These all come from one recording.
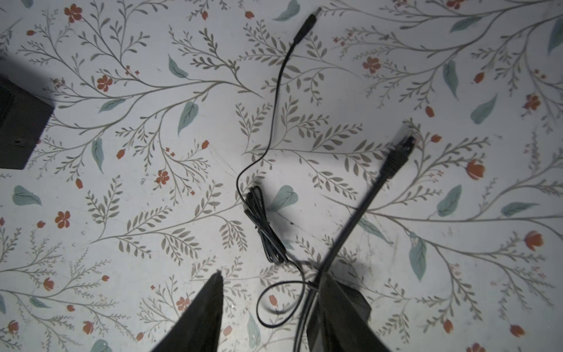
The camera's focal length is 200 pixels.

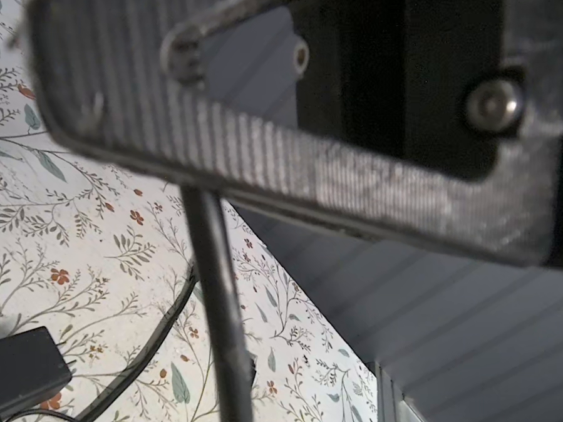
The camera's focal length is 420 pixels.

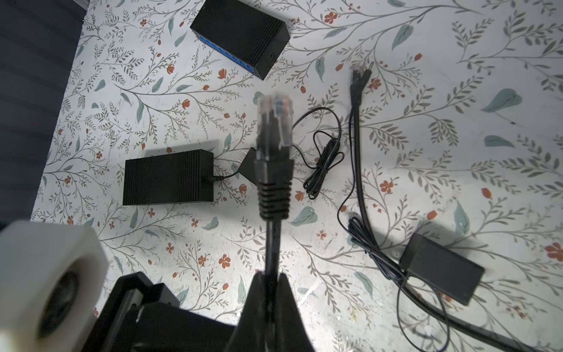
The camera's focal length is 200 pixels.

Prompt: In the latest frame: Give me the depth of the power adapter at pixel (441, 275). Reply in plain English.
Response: The power adapter at pixel (441, 275) appears at a camera distance of 17.2 cm.

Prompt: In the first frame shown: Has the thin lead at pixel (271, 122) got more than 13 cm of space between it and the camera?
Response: Yes.

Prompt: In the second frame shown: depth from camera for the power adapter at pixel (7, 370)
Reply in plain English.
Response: The scene depth at the power adapter at pixel (7, 370) is 19.3 cm.

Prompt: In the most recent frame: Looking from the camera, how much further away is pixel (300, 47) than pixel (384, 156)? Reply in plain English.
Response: The distance from the camera to pixel (300, 47) exceeds that to pixel (384, 156) by 4.8 cm.

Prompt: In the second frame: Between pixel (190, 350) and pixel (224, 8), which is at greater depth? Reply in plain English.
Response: Comparing pixel (190, 350) with pixel (224, 8), the object at greater depth is pixel (190, 350).

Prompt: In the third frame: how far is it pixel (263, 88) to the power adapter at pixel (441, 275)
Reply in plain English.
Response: The power adapter at pixel (441, 275) lies at a distance from pixel (263, 88) of about 27.3 cm.

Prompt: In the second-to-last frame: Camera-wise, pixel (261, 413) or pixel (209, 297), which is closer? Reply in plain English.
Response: From the camera's viewpoint, the closer of pixel (261, 413) and pixel (209, 297) is pixel (209, 297).

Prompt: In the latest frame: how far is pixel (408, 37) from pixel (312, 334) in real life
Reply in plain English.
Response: The estimated distance from pixel (408, 37) to pixel (312, 334) is 33.5 cm.

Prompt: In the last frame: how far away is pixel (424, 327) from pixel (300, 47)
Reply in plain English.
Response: The distance from pixel (300, 47) to pixel (424, 327) is 32.9 cm.

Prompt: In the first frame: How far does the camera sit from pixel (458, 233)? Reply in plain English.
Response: Relative to the camera, pixel (458, 233) sits at a depth of 17.6 cm.

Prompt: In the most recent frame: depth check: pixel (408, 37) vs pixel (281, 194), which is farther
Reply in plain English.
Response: Of pixel (408, 37) and pixel (281, 194), the one farther from the camera is pixel (408, 37).

